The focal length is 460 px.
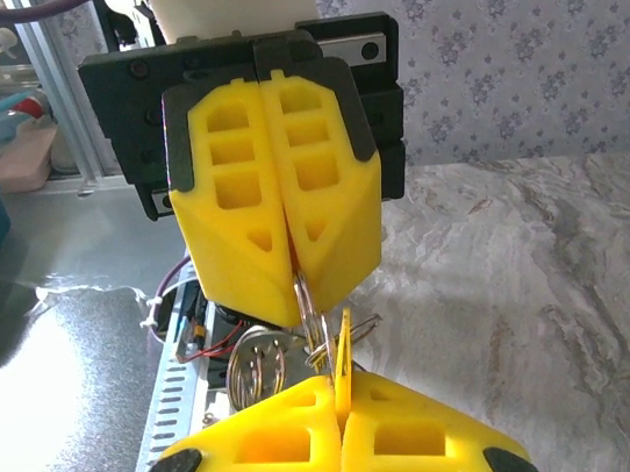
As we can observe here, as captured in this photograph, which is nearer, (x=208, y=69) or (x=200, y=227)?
(x=200, y=227)

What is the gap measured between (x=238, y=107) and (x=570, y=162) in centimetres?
71.2

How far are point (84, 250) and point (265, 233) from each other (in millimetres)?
558

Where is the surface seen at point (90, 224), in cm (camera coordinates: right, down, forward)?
(-30.3, -1.5, 62.3)

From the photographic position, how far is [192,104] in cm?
11.9

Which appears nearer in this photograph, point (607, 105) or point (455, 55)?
point (455, 55)

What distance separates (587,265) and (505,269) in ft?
0.32

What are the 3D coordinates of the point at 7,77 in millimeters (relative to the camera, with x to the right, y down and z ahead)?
(-679, -351, 1020)

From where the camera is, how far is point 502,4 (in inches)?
23.96

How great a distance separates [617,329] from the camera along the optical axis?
1.459ft

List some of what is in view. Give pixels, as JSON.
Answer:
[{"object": "ring", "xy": [303, 302]}, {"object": "thin key", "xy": [343, 349]}, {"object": "hanging key", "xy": [256, 372]}]

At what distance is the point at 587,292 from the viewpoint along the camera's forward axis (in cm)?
48.5

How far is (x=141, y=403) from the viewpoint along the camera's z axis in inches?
16.44

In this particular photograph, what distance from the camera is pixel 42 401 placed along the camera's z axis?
0.43m

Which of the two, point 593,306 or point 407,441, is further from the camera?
point 593,306

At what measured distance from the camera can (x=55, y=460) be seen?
383mm

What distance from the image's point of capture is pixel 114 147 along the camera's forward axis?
5.83 inches

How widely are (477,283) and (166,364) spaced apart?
13.34 inches
